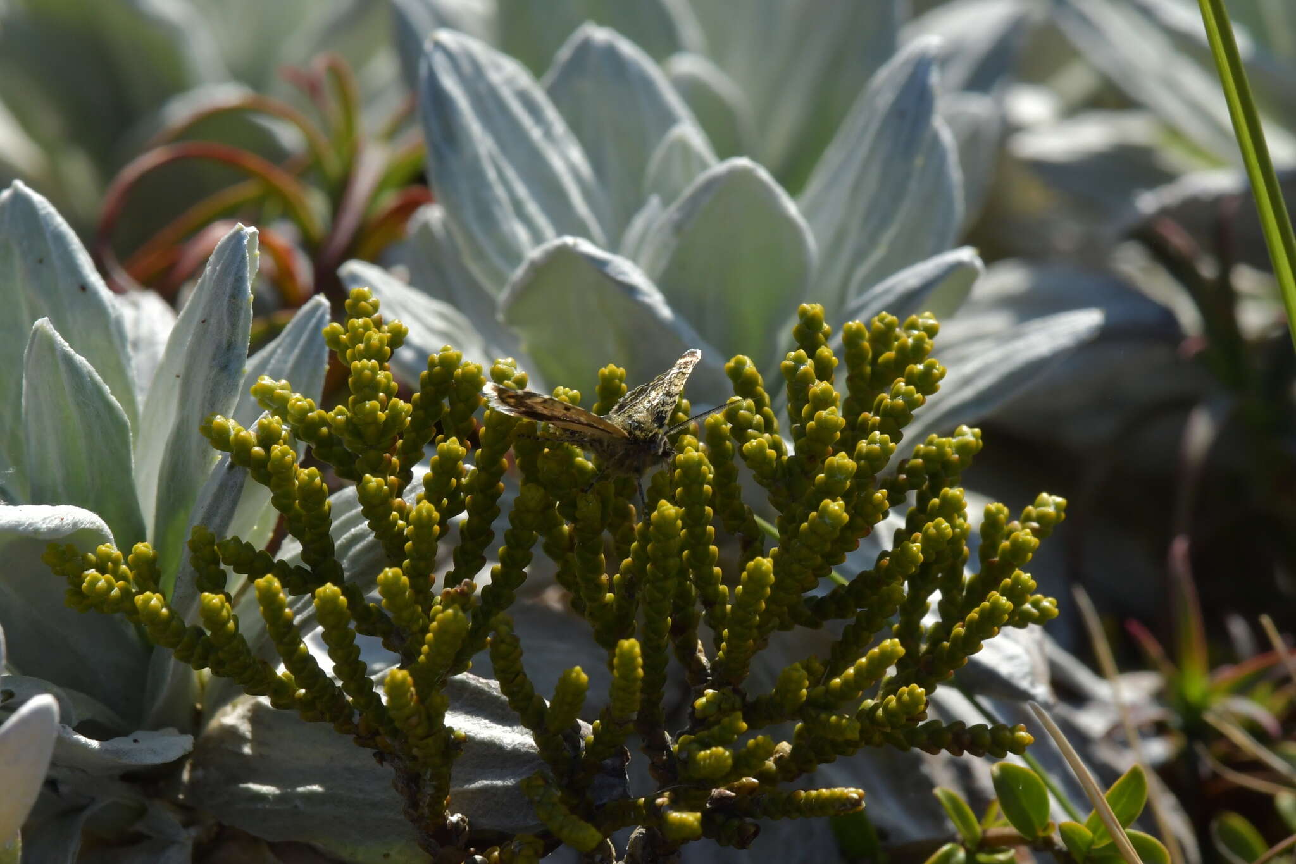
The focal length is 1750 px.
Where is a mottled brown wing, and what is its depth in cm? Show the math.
Location: (548, 411)
Opposite edges: (482, 390), (625, 433)
Size in pixels = sqrt((625 - 482)^2 + (433 - 390)^2) = 149 px
Physical size ≈ 1.3 cm
Depth = focal length * physical size / size in pixels = 1750 * 1.3 / 149 = 15.3 cm
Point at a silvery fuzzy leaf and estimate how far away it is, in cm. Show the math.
Location: (195, 394)
Opposite edges: (164, 588), (238, 226)
Size in pixels = sqrt((238 - 164)^2 + (588 - 226)^2) = 369 px
Physical size ≈ 3.7 cm
Depth = focal length * physical size / size in pixels = 1750 * 3.7 / 369 = 17.5 cm
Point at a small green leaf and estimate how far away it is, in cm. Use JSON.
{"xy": [1120, 803], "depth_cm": 18.4}
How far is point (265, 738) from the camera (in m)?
0.182
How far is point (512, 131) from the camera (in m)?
0.224
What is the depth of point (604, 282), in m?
0.197
